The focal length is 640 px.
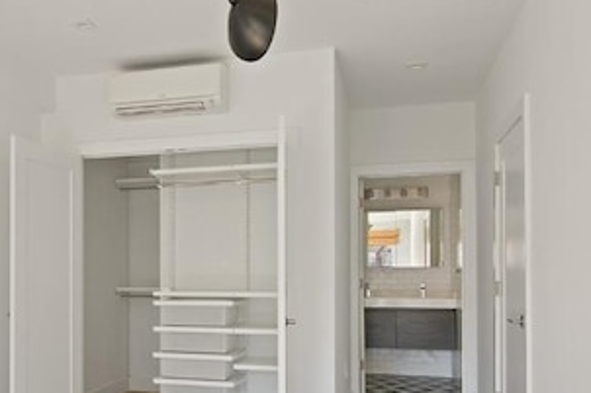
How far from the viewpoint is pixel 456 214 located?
24.1 feet

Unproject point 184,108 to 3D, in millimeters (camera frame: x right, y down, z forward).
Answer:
(-753, -585, 4322)

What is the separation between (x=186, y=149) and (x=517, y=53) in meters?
2.07

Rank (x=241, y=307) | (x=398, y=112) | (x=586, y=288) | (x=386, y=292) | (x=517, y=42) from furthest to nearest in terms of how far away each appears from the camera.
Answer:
(x=386, y=292) > (x=398, y=112) > (x=241, y=307) > (x=517, y=42) > (x=586, y=288)

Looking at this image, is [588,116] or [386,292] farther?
[386,292]

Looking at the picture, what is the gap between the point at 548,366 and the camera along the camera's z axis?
321 centimetres

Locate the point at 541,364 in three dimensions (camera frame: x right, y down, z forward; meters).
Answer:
(1.18, 0.84, 3.35)

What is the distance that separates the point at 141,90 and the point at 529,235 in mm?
2490

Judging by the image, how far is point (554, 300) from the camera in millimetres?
3118

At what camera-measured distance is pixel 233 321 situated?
4668mm

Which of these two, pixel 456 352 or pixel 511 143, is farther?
pixel 456 352

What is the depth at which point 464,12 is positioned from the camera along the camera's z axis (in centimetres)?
394

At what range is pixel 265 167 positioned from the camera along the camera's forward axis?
4.30m

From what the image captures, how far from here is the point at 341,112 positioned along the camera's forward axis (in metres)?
4.93

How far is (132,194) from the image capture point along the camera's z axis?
6246mm

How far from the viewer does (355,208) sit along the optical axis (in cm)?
599

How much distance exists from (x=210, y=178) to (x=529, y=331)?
2.47 meters

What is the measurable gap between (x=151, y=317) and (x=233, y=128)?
247 centimetres

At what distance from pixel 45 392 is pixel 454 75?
372 cm

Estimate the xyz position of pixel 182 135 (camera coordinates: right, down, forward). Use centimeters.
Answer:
(-80, -42, 450)

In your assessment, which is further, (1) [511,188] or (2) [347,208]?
(2) [347,208]

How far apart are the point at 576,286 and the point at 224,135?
95.2 inches

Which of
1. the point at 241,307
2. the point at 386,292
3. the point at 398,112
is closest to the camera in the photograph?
the point at 241,307
